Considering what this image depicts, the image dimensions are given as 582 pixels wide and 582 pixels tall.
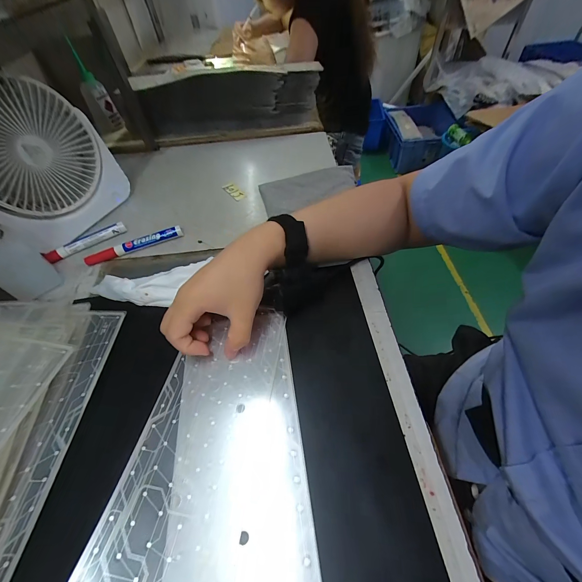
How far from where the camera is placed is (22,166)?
14.28 inches

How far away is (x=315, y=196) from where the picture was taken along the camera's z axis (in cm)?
46.6

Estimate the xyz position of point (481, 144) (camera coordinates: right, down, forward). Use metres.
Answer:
(0.188, -0.145, 0.268)

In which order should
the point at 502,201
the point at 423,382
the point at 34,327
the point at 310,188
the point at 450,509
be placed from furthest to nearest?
1. the point at 423,382
2. the point at 310,188
3. the point at 34,327
4. the point at 502,201
5. the point at 450,509

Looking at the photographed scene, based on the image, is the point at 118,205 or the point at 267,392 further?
the point at 118,205

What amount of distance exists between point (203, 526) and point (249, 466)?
5.1cm

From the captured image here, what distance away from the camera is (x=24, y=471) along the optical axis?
0.742ft

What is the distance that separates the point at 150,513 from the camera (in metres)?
0.22

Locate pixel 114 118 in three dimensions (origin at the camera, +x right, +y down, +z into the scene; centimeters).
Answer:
(-44.4, -43.5, 68.6)

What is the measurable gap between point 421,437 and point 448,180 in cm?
25.6

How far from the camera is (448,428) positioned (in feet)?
1.34

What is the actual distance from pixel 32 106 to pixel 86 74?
0.42 m

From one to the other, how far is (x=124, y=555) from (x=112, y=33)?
1343mm

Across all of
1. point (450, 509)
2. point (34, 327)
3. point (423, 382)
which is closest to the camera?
point (450, 509)

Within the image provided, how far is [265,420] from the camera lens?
0.836ft

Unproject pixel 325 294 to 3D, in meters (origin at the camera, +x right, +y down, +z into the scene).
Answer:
(0.043, 0.005, 0.339)

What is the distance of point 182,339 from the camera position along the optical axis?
0.27m

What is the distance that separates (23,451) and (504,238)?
483 mm

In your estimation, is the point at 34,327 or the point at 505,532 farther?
the point at 505,532

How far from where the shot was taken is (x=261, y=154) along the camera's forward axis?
0.60m

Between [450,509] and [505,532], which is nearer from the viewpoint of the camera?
[450,509]

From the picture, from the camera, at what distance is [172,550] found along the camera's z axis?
205 mm

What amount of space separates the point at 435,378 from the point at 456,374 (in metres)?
0.09
